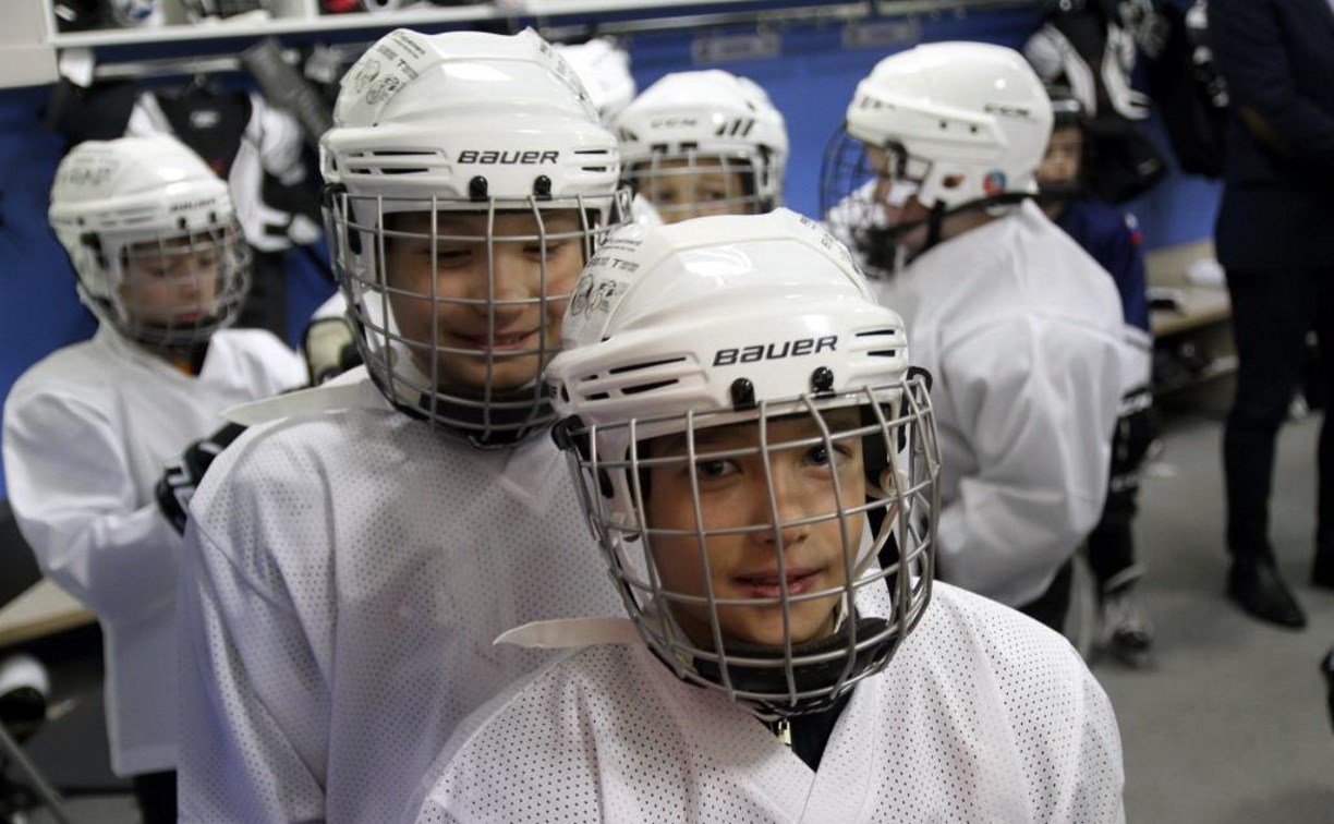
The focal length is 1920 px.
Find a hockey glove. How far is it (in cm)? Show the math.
Position in the image: (190, 473)
Edge pixels: (162, 513), (227, 424)
Apparent size = √((227 - 162)² + (513 - 424)²) = 110 px
Actual size ≈ 10.1 cm
Depth = focal length · actual size / apparent size = 1920 · 10.1 / 110 = 176.3 cm
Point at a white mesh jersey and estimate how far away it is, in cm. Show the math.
Position in the image: (875, 760)
Edge pixels: (427, 776), (1115, 723)
Apparent size = √((1115 - 427)² + (776 - 723)²) = 690 px
Actual size ≈ 46.9 cm
Depth = focal length · actual size / apparent size = 1920 · 46.9 / 690 = 130.5 cm
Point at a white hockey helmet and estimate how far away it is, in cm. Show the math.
Position in the image: (760, 374)
Edge pixels: (679, 226), (835, 698)
Apparent size = √((835 - 679)² + (698 - 226)²) = 497 px
Actual size ≈ 32.8 cm
Depth = focal length · actual size / apparent size = 1920 · 32.8 / 497 = 126.7 cm
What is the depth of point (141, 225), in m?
2.076
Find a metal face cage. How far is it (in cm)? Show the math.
Position in the image: (772, 537)
Edge pixels: (593, 530), (934, 537)
Apparent size = √((934 - 593)² + (537 - 530)²) = 341 px
Actual size ≈ 22.5 cm
Depth = focal length · actual size / apparent size = 1920 · 22.5 / 341 = 126.7 cm
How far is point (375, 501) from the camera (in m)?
1.491
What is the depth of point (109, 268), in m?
2.106
